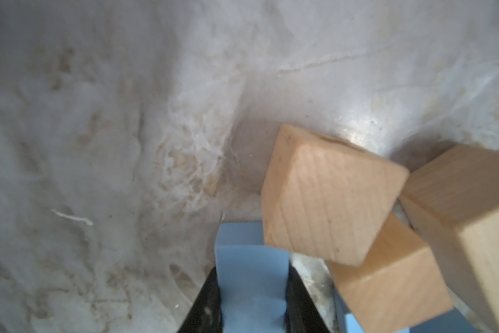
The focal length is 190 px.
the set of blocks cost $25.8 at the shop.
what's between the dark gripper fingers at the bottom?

a light blue block

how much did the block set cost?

it cost $25.8.

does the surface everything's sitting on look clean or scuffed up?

scuffed and marked

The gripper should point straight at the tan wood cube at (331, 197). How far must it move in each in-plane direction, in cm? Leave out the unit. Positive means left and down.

[-1.9, -5.9]

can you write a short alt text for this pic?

a robot gripper's view of wooden and blue blocks on a scuffed grey surface.

